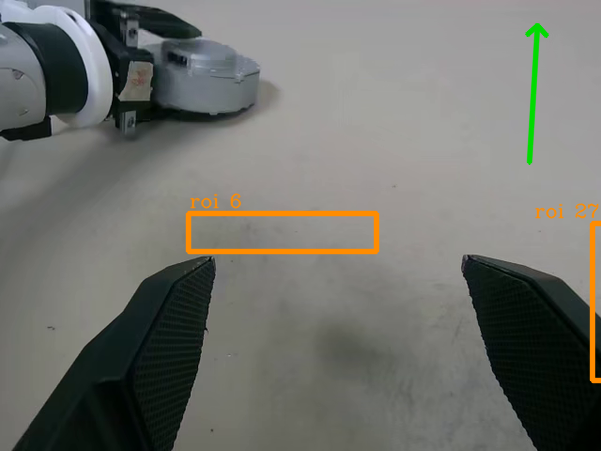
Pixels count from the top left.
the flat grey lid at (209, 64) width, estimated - 0.07 metres
